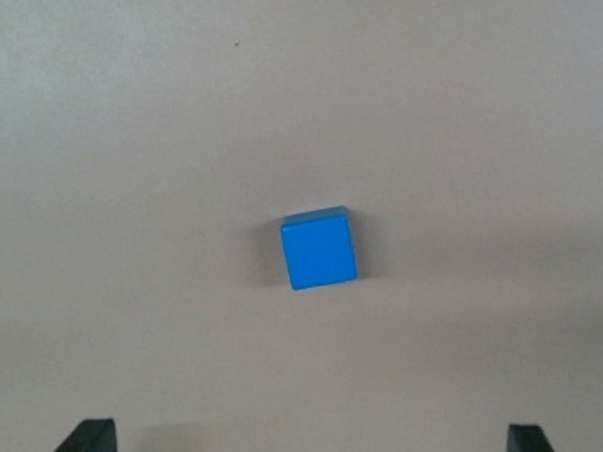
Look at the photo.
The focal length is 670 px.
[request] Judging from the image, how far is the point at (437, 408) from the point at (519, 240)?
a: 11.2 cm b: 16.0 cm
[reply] b
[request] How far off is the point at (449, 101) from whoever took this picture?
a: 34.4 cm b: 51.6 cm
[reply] b
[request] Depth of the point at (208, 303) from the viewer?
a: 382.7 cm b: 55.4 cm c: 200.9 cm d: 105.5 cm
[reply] b
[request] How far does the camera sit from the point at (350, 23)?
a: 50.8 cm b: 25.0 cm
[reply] a
